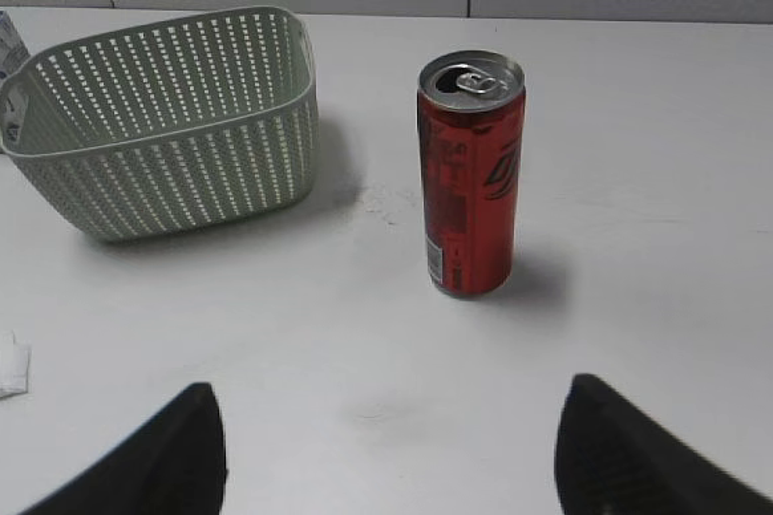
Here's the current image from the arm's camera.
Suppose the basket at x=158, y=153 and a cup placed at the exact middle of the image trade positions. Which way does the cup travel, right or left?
left
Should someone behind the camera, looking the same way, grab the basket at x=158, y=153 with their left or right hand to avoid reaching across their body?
left
